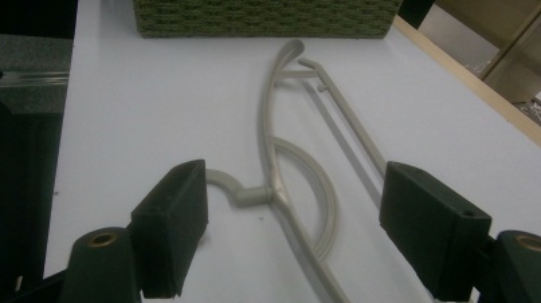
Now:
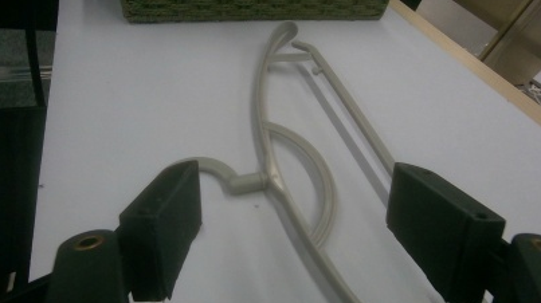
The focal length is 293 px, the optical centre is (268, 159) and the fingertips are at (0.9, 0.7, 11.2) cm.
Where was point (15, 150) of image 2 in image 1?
[30, 158]
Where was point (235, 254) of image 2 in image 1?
[240, 264]
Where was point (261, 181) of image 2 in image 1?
[266, 194]
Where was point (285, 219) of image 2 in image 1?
[288, 231]
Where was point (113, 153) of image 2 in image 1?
[124, 161]
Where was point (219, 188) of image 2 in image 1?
[226, 200]
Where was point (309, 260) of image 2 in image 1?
[312, 273]
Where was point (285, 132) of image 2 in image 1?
[290, 146]
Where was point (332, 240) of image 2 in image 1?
[334, 254]
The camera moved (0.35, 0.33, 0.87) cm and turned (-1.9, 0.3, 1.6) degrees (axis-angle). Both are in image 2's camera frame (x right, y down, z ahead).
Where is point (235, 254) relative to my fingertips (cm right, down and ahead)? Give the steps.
Same point in image 1: (240, 264)
Lens distortion: small
With the camera's turn undone = (240, 264) rotated by (1.9, -0.3, -1.6) degrees = (242, 254)
Shift in x = 242 - 235 = 7 px, too small to triangulate
Depth by eye: about 18.9 cm
Right of the camera = (x - centre x) * depth / focal length = (235 - 268) * 18.9 / 293 = -2.1 cm
Down from the camera = (y - centre y) * depth / focal length = (254 - 159) * 18.9 / 293 = 6.1 cm
From the fingertips = (right, down, depth) - fingertips = (-2.1, 6.1, 18.9) - (0.9, 0.7, 11.2) = (-3.0, 5.4, 7.7) cm
Between the fingers? no
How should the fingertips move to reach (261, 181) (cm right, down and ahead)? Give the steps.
Same point in image 1: (266, 194)
Lens distortion: small
With the camera's turn undone = (266, 194) rotated by (1.9, -0.3, -1.6) degrees = (265, 184)
Shift in x = 265 - 261 = 4 px, too small to triangulate
Depth by eye: about 21.7 cm
Right of the camera = (x - centre x) * depth / focal length = (261 - 268) * 21.7 / 293 = -0.5 cm
Down from the camera = (y - centre y) * depth / focal length = (181 - 159) * 21.7 / 293 = 1.6 cm
From the fingertips = (right, down, depth) - fingertips = (-0.5, 1.6, 21.7) - (0.9, 0.7, 11.2) = (-1.4, 0.9, 10.5) cm
Between the fingers? no
